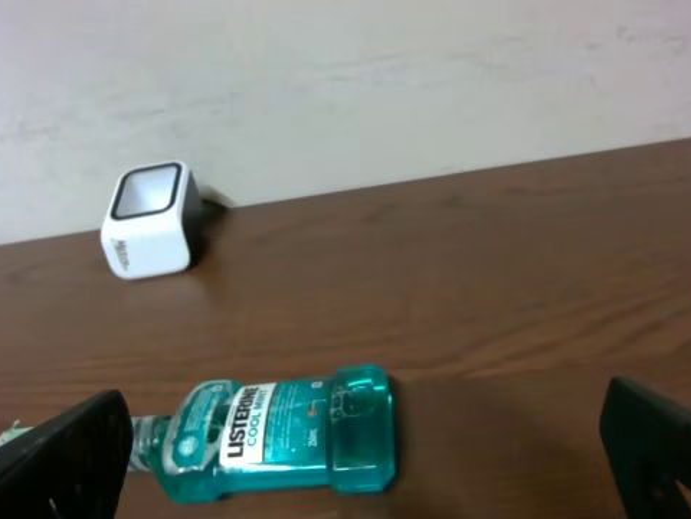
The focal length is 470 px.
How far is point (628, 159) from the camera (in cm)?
54.9
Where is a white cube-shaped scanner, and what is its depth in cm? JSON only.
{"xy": [153, 221], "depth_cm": 47.0}
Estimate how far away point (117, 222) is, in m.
0.48
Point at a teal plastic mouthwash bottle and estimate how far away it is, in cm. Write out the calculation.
Pixel: (297, 433)
Edges: (258, 384), (264, 489)
Size in the image = √((264 − 258)² + (489 − 384)²) = 105 px
Real size ≈ 5.9 cm
Depth = focal length × real size / size in the image = 470 × 5.9 / 105 = 26.4 cm
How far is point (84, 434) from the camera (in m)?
0.08
